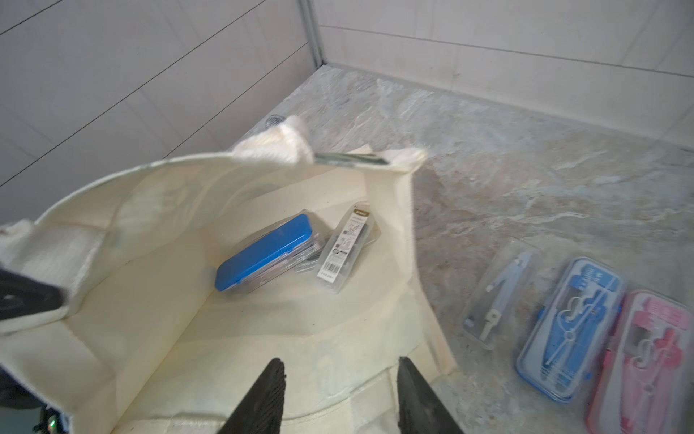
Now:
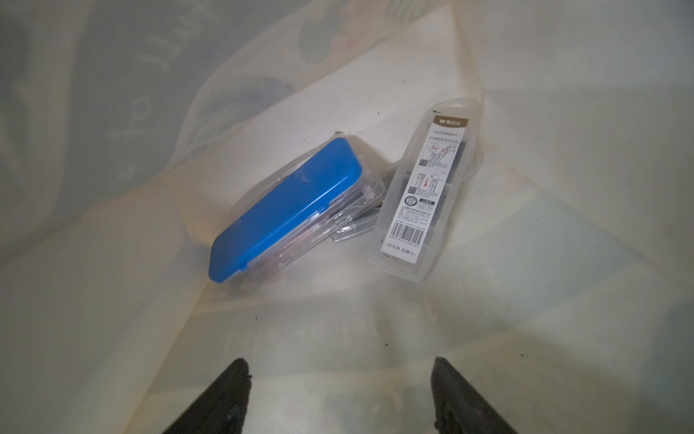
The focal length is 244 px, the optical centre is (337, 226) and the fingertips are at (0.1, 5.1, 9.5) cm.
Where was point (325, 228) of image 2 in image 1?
[289, 262]
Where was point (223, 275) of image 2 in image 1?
[224, 286]
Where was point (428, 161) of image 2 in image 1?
[347, 231]
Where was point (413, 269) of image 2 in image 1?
[332, 286]
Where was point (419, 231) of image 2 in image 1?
[337, 267]
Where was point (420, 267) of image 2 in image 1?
[336, 285]
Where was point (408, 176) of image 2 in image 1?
[337, 238]
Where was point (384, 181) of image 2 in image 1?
[325, 239]
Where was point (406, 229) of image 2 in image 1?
[331, 265]
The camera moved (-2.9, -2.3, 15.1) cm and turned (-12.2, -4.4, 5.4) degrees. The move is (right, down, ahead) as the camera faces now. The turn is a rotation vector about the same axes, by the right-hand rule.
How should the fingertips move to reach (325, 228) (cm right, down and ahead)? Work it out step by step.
In image 1: (289, 262)
Lens distortion: small
With the camera's turn undone = (289, 262) rotated by (12.2, 4.4, -5.4) degrees = (310, 213)
Parallax in x = 310 - 325 = -15 px
Pixels from centre = 310 - 337 = -27 px
Depth = (focal length * move right - pixels from centre * move ahead) / parallax = (244 * (-2.9) - (-27) * 15.1) / (-15) = (-707.6 - (-407.7)) / (-15) = -299.9 / (-15) = 20.0 cm
Right of the camera = (x - centre x) * depth / focal length = (325 - 337) * 20.0 / 244 = -1.0 cm
Down from the camera = (y - centre y) * depth / focal length = (228 - 226) * 20.0 / 244 = 0.2 cm
Offset = (right, down, depth) - fingertips = (-1.0, 0.2, 20.0) - (0.1, 5.1, 9.5) = (-1.1, -4.9, 10.5) cm
Between the fingers? no
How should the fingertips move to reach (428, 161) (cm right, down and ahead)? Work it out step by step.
In image 1: (347, 231)
Lens distortion: small
With the camera's turn undone = (347, 231) rotated by (12.2, 4.4, -5.4) degrees = (364, 176)
Parallax in x = 364 - 428 = -64 px
Pixels from centre = 364 - 337 = 27 px
Depth = (focal length * move right - pixels from centre * move ahead) / parallax = (244 * (-2.9) - 27 * 15.1) / (-64) = (-707.6 - 407.7) / (-64) = -1115.3 / (-64) = 17.4 cm
Right of the camera ~ 6.5 cm
Down from the camera ~ -4.4 cm
Offset = (right, down, depth) - fingertips = (6.5, -4.4, 17.4) - (0.1, 5.1, 9.5) = (6.4, -9.5, 7.9) cm
Between the fingers? no
